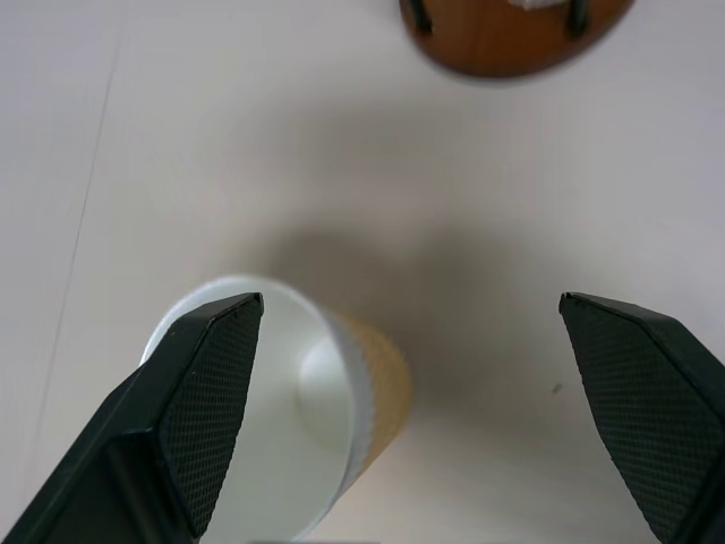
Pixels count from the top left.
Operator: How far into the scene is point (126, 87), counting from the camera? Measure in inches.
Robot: 11.3 in.
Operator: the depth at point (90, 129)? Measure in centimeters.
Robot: 29.6 cm.
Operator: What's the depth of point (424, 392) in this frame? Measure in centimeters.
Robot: 17.9 cm.
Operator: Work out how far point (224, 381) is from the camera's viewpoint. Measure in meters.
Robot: 0.079 m.
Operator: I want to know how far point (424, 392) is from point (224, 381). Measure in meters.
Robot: 0.115 m.
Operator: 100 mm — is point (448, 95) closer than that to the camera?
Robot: No.
